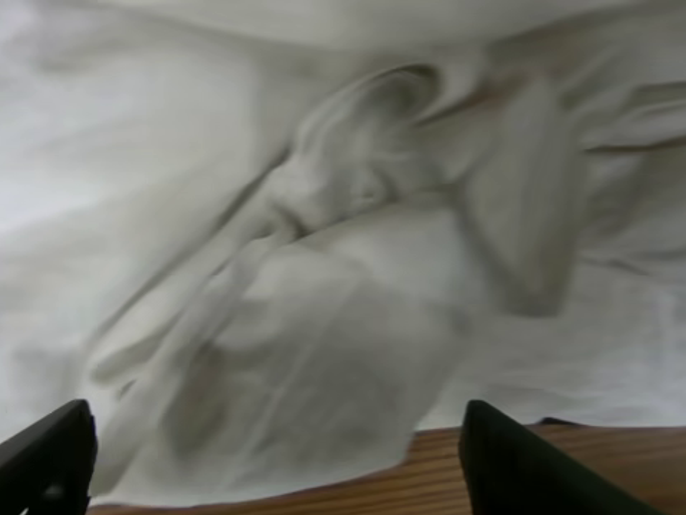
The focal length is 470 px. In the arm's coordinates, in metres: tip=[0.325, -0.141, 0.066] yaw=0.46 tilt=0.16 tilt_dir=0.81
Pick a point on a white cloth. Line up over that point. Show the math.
White cloth: at (276, 223)
Going straight down, the gripper lands at: (248, 269)
Error right in the image ≈ 0.011 m
Error up in the image ≈ 0.017 m
Image right, in the arm's axes = (cos(yaw), sin(yaw)) = (cos(0.46), sin(0.46)) = (0.896, 0.444)
Image up, in the arm's axes = (-sin(yaw), cos(yaw)) = (-0.444, 0.896)
Move = error right × image right + error up × image up = 0.011 × (0.896, 0.444) + 0.017 × (-0.444, 0.896) = (0.002, 0.020) m
Goal = tip + move = (0.325, -0.141) + (0.002, 0.020) = (0.327, -0.121) m
Length of the move = √(0.002² + 0.020²) = 0.02010 m
Lined up to begin with (within 0.02 m)? 0.02010 ≥ 0.02, so no
